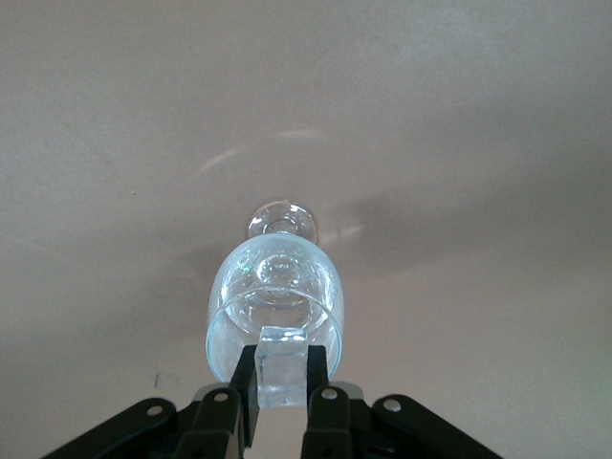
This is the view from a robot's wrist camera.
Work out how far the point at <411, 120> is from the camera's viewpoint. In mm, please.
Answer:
339mm
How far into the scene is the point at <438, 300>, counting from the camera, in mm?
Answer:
390mm
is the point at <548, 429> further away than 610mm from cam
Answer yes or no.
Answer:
no
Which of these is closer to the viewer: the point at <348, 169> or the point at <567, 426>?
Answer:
the point at <348, 169>
